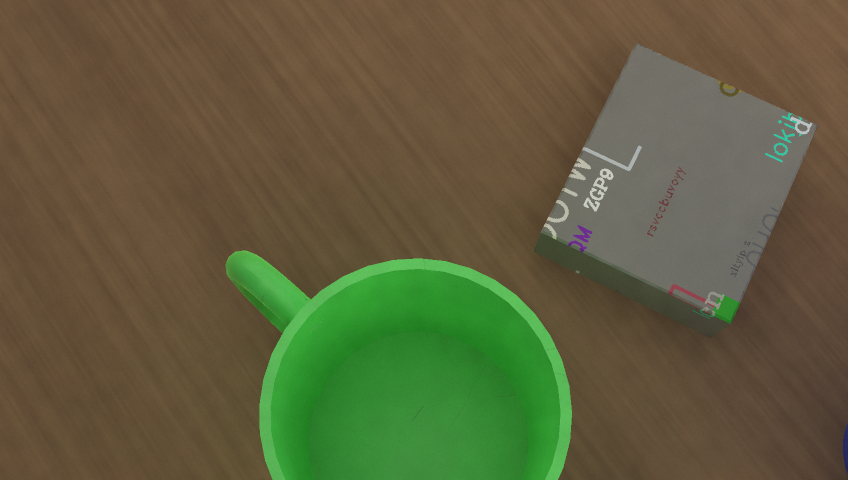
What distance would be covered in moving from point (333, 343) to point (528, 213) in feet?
0.32

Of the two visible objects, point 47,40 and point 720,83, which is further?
point 47,40

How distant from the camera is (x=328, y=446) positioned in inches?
14.12

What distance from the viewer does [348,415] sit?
14.24 inches

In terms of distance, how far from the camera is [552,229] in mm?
356

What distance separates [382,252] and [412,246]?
1.1 cm

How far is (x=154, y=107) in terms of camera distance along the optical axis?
15.67 inches

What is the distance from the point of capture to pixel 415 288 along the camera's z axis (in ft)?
1.00

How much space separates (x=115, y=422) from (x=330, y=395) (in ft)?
0.25

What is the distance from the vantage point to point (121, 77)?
1.318 feet

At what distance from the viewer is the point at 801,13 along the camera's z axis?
40.8 cm

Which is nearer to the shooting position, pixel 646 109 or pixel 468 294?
pixel 468 294

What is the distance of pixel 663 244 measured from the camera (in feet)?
1.16

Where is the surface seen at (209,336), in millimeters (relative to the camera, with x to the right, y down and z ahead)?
(-77, 35, 374)

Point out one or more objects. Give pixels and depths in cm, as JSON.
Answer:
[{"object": "box", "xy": [676, 191], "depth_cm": 35.9}]

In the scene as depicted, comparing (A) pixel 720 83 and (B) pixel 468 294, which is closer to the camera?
(B) pixel 468 294

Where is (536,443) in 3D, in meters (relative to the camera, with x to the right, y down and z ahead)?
(0.036, 0.065, 0.329)

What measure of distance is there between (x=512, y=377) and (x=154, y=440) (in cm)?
12.8
